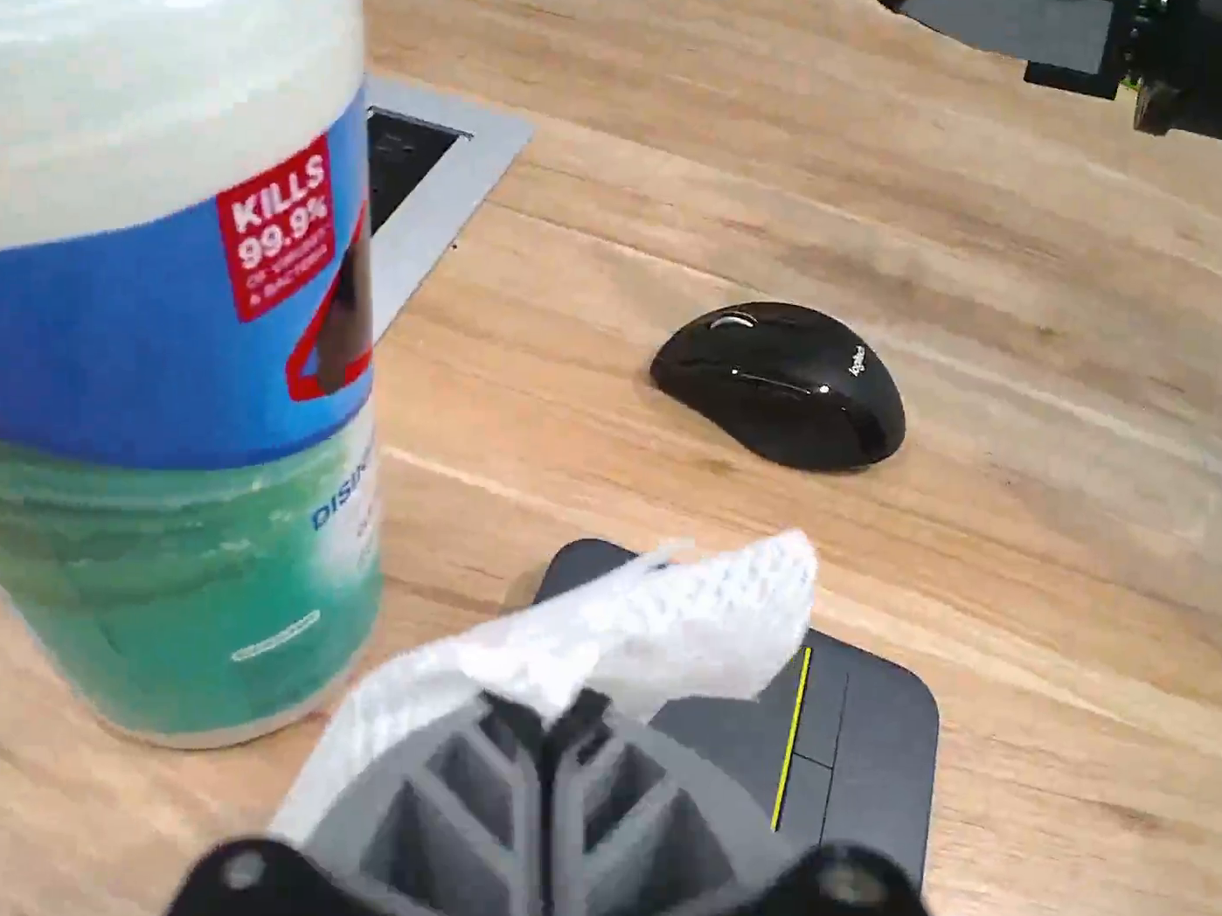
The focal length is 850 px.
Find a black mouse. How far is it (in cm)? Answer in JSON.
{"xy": [792, 380], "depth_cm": 32.7}
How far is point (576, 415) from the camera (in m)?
0.349
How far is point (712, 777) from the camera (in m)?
0.098
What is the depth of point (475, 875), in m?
0.087
